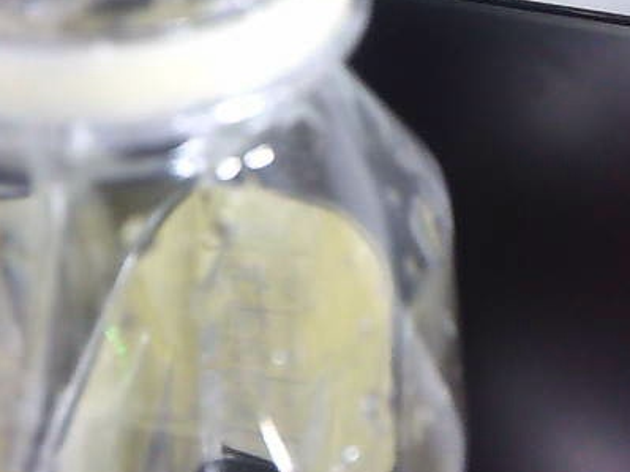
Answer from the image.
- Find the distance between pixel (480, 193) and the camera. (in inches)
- About 8.5 in from the camera.
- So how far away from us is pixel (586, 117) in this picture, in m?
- That's 0.211 m.
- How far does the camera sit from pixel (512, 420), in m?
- Roughly 0.219 m from the viewpoint.
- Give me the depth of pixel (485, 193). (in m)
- Roughly 0.217 m from the viewpoint.
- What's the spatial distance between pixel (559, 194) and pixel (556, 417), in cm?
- It comes to 6.5 cm.
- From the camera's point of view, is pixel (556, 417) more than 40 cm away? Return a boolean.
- False
